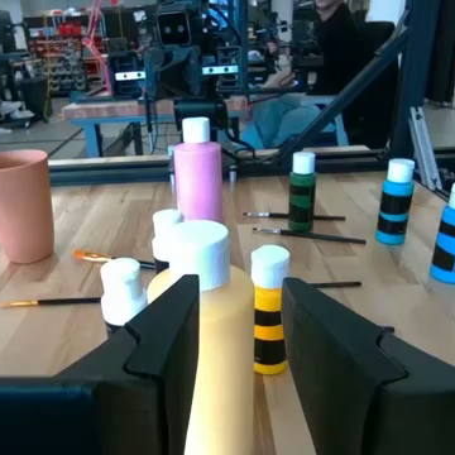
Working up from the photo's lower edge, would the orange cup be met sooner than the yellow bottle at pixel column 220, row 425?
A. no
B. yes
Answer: A
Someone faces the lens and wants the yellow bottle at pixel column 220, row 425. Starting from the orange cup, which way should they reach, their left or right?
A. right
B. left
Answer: B
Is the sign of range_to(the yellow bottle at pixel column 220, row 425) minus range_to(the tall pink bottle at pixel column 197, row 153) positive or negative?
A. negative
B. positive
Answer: A
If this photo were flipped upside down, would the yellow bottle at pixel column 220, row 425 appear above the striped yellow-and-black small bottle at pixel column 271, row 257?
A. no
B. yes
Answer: B
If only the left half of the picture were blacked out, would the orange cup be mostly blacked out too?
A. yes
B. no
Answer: A
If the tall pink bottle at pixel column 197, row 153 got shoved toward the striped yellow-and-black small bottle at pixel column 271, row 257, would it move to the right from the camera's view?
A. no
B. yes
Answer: B
